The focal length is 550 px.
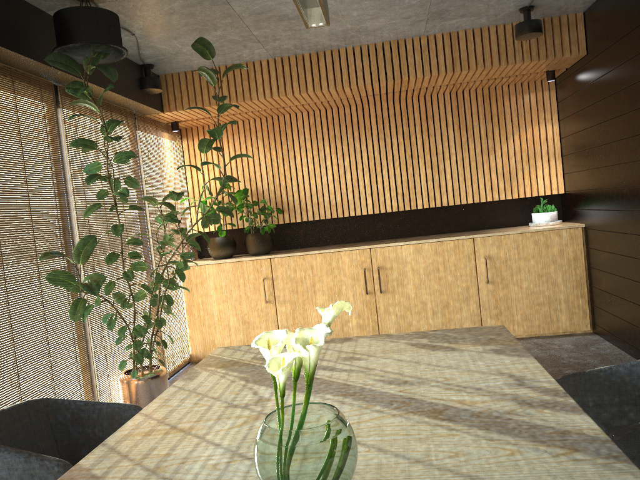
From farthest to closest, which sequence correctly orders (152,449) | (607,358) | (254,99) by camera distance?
(254,99) → (607,358) → (152,449)

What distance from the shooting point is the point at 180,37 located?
516cm

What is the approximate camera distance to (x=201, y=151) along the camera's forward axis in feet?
15.8

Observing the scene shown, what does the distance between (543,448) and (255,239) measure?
553cm

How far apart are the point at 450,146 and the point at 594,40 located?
2.05 metres

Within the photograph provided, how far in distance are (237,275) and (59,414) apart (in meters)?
4.05

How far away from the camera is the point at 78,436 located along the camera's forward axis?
2.90m

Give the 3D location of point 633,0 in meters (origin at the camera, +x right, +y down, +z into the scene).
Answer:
(2.62, -2.00, 4.64)

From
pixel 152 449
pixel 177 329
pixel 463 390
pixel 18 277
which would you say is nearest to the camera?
pixel 152 449

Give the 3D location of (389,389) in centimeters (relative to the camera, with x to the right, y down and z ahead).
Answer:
(30, 66, 243)

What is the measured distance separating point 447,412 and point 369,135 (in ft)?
18.0

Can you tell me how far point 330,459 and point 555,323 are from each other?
18.8 feet

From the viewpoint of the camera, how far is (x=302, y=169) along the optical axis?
24.8 feet

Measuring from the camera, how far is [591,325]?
6.46 meters

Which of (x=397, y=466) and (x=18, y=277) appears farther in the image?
(x=18, y=277)

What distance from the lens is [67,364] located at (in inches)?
177

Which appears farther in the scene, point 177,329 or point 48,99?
point 177,329

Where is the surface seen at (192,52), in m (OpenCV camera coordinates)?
(-1.30, -1.91, 5.64)

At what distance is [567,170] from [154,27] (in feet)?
16.3

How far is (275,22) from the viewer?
5.04m

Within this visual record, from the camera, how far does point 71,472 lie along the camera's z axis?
1922 millimetres

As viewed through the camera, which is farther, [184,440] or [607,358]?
[607,358]

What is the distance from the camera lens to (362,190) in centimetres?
726
